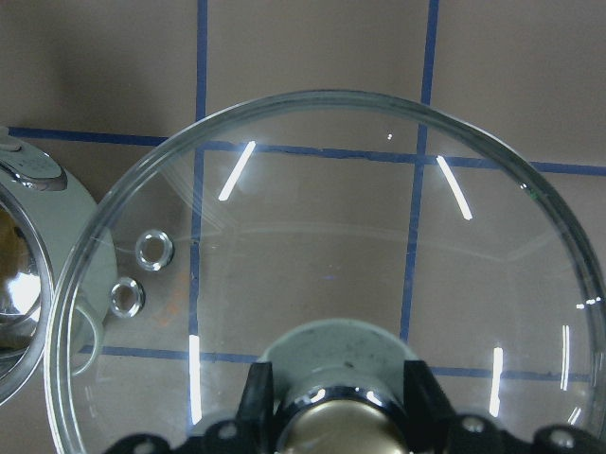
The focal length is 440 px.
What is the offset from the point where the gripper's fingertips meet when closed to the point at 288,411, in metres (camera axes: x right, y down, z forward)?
(-0.017, -0.003, -0.027)

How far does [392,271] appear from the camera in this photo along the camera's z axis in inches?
19.12

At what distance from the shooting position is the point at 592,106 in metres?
0.46

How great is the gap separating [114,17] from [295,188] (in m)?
0.26

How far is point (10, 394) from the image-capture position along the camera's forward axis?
14.31 inches

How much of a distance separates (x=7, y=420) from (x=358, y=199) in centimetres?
48.3

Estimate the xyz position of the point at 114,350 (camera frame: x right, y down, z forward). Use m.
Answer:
(-0.223, 0.145, 0.500)

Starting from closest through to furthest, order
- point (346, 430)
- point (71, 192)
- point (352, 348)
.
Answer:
point (346, 430)
point (352, 348)
point (71, 192)

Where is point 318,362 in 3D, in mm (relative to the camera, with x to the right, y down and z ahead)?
(3, 48, 152)

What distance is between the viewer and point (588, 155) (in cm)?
46.7

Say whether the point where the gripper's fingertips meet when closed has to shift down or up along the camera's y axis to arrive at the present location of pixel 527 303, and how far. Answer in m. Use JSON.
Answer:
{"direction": "down", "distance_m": 0.025}

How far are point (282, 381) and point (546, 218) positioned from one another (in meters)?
0.13

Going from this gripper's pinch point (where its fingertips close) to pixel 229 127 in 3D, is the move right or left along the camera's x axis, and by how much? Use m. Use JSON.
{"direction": "left", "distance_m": 0.046}

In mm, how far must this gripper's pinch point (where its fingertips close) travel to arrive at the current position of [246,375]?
377

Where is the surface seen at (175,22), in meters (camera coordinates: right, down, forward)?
(-0.136, -0.207, 0.448)

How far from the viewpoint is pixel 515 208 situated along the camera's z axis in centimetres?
46.5

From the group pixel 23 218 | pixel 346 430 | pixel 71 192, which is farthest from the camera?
pixel 71 192

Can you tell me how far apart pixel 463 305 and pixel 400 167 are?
0.554 ft

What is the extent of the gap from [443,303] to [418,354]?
65mm

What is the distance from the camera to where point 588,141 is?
0.47 m

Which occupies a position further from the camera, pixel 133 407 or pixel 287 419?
pixel 133 407

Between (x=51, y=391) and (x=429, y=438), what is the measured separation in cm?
15.8

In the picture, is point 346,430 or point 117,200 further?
point 117,200

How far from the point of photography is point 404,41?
1.478 ft

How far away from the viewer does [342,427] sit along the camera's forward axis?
0.13 meters

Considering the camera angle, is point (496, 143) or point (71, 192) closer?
point (496, 143)

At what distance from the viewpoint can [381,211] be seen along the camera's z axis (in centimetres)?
47.8
